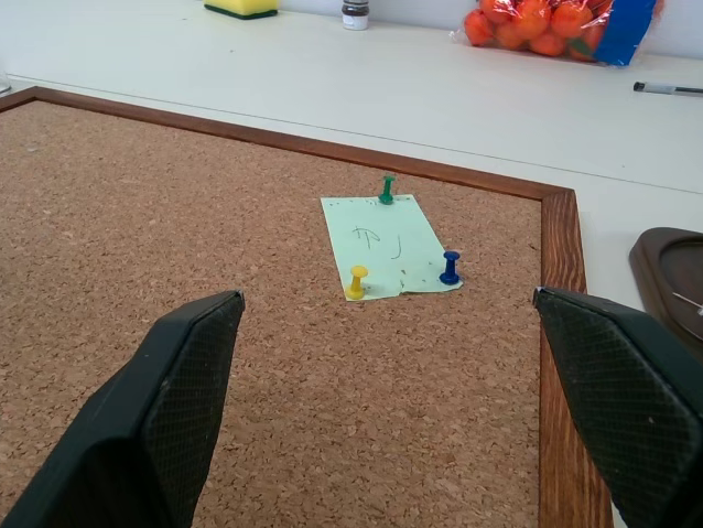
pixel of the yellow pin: <357, 281>
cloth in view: No.
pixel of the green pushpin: <387, 189>
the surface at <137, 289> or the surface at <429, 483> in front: The surface at <429, 483>.
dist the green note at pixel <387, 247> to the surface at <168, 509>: 15.1 centimetres.
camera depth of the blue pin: 18.1 centimetres.
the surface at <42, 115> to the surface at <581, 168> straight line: 38.1 centimetres.
